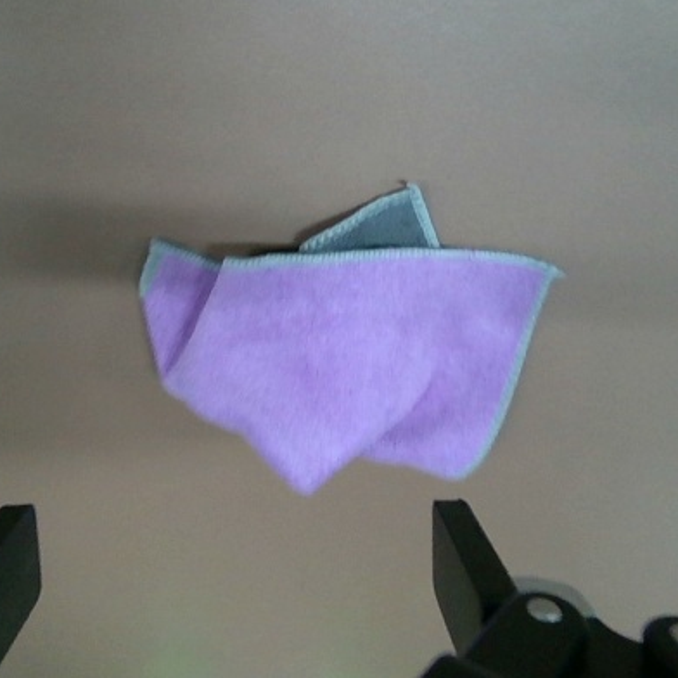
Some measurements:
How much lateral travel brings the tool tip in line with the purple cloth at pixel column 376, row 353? That's 5.8cm to the right.
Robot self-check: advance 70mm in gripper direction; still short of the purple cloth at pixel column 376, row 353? yep
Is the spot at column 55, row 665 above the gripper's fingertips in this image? Nope.
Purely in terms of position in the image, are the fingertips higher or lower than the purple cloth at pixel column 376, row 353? In the image, the fingertips appear lower than the purple cloth at pixel column 376, row 353.
